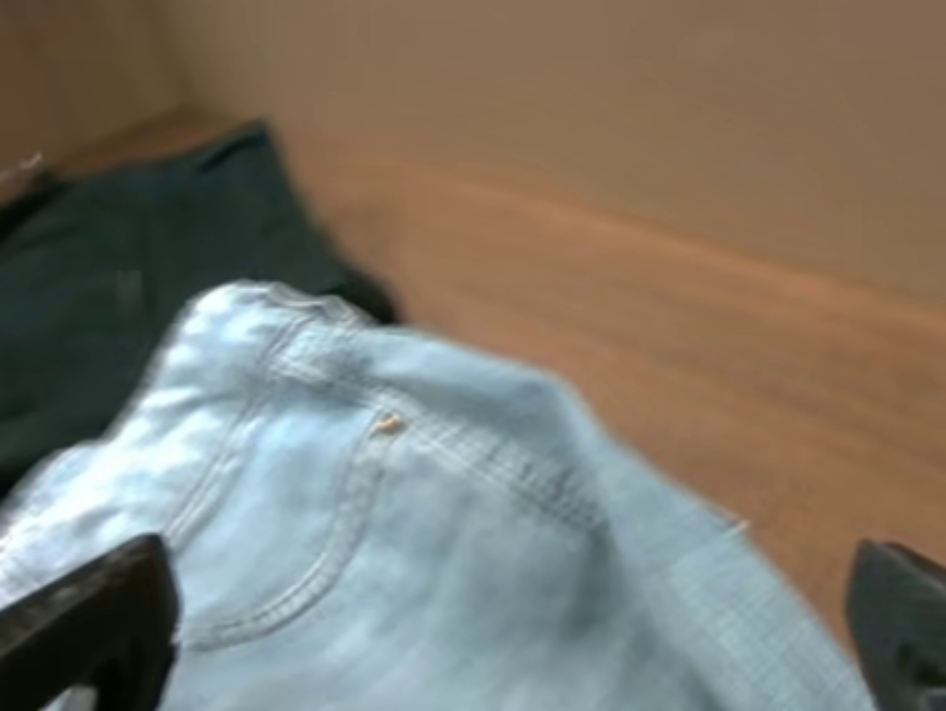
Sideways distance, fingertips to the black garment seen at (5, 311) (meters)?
My estimate is 0.258 meters left.
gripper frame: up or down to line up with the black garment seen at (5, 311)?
Go down.
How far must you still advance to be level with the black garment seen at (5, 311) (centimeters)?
Close to 24.1 centimeters.
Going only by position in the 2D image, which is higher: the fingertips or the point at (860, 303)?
The point at (860, 303) is higher in the 2D image.
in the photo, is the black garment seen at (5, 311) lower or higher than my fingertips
In the photo, the black garment seen at (5, 311) appears higher than the fingertips.
